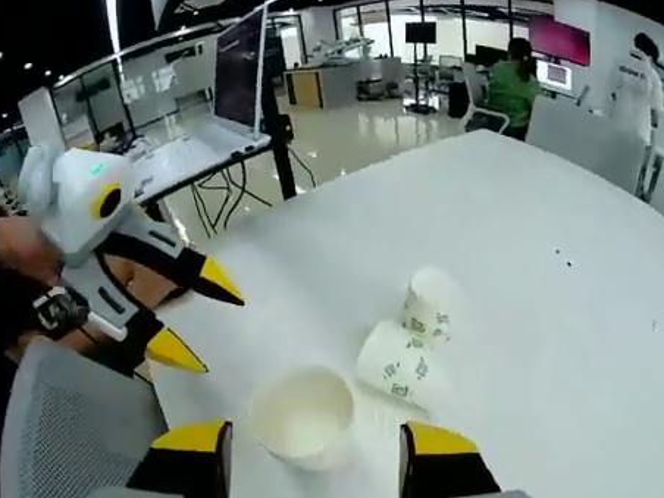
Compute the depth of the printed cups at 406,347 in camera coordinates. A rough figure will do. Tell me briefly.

The camera sees the printed cups at 406,347 at a depth of 10 inches.

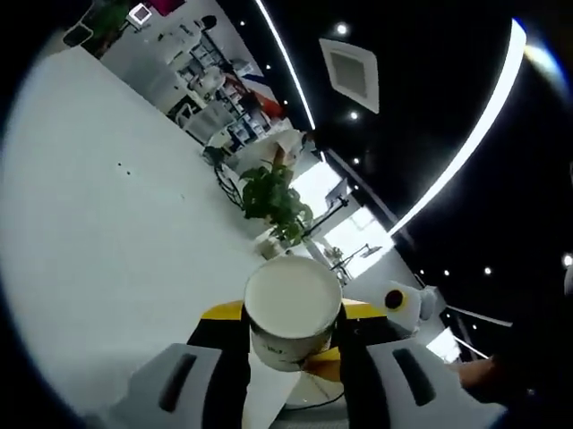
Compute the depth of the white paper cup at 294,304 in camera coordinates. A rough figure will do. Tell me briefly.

The camera sees the white paper cup at 294,304 at a depth of 3 inches.

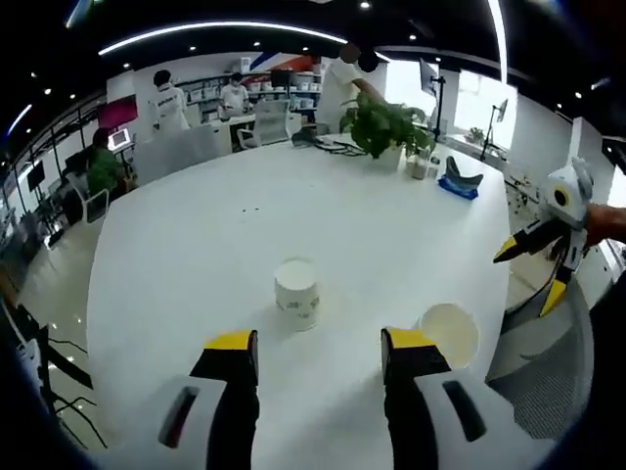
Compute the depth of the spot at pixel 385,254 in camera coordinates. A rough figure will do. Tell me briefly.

The camera sees the spot at pixel 385,254 at a depth of 16 inches.

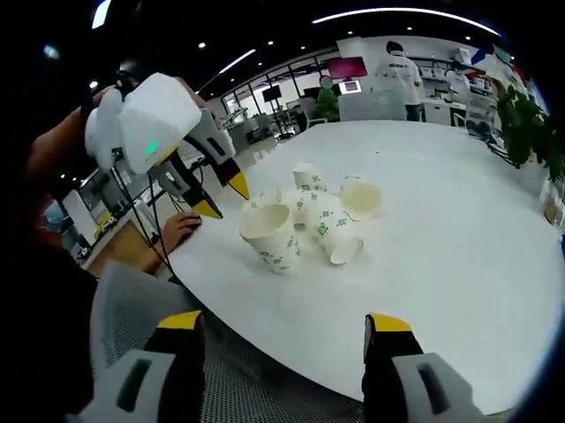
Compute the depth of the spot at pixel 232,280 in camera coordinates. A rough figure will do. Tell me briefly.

The camera sees the spot at pixel 232,280 at a depth of 12 inches.

